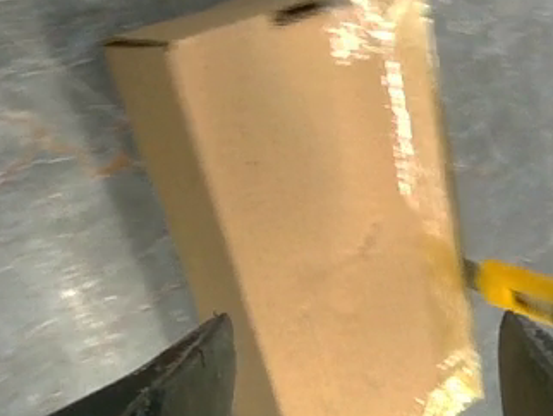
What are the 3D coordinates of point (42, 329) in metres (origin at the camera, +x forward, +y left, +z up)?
(0.225, 0.074, -0.039)

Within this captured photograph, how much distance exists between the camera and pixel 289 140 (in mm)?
203

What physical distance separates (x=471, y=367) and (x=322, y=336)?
0.295ft

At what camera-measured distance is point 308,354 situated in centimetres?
22.3

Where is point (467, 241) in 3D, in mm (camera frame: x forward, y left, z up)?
(345, -101, -18)

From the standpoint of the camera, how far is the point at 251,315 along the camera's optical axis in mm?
207

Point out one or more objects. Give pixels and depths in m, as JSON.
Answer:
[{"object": "box", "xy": [313, 229], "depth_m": 0.214}]

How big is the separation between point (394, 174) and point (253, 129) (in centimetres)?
6.0

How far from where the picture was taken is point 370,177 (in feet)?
0.735

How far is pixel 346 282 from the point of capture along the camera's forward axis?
227 mm

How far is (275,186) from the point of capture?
7.98 inches

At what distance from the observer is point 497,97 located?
1.108 ft

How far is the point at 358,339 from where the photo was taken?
23.5cm

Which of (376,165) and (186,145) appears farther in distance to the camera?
(376,165)

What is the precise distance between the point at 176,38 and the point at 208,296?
3.67 inches

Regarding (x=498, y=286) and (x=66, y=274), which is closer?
(x=66, y=274)

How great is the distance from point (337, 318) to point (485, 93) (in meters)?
0.164

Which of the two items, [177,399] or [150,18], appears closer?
[177,399]
